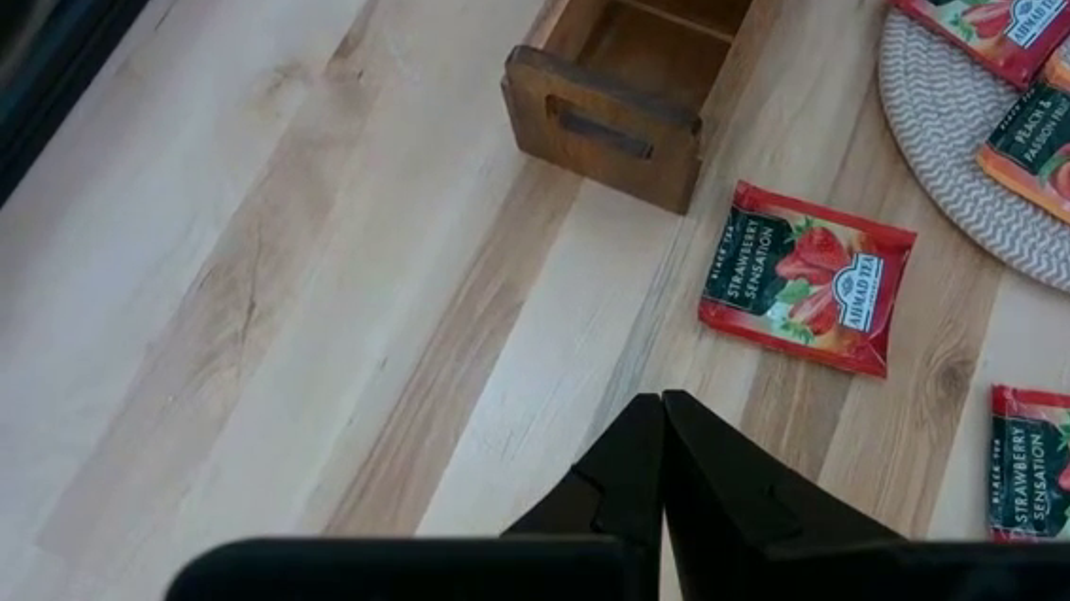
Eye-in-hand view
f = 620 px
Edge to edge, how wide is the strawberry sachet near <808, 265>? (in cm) 7.1 centimeters.
